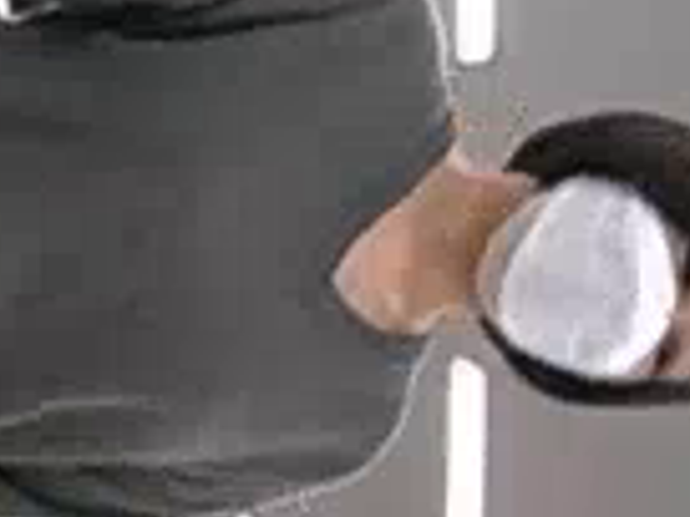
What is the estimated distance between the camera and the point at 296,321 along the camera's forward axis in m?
0.791

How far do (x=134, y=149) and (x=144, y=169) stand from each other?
0.015m

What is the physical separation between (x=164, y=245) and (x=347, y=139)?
0.144 m

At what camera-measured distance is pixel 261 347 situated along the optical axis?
30.87 inches

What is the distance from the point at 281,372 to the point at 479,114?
3658mm

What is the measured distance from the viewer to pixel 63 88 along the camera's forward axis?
2.375 ft

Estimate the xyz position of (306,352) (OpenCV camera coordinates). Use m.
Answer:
(-0.030, 0.066, 0.802)

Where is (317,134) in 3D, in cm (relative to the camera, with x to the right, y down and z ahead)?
(-2.1, -8.4, 76.1)

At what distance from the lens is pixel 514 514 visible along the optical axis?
4.144 m

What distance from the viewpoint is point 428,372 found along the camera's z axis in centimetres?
496.4

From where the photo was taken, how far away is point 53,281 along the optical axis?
2.389 feet

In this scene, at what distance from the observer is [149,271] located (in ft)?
2.430

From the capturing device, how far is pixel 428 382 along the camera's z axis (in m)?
4.963

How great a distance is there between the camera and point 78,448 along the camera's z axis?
2.572 feet

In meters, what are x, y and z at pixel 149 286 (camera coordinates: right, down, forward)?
(-0.132, 0.020, 0.743)
